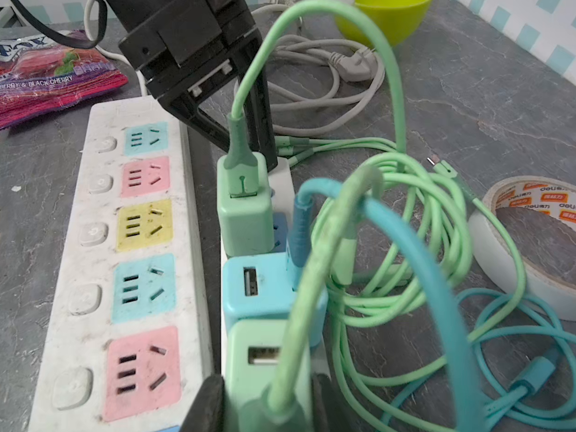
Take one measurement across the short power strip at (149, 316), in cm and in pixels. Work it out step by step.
True span ≈ 8.7 cm
Edges: (53, 298), (208, 328)
Span in pixels = √((208 − 53)² + (328 − 298)²) = 158 px
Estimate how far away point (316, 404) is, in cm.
8.5
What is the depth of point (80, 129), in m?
0.310
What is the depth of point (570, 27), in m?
0.366
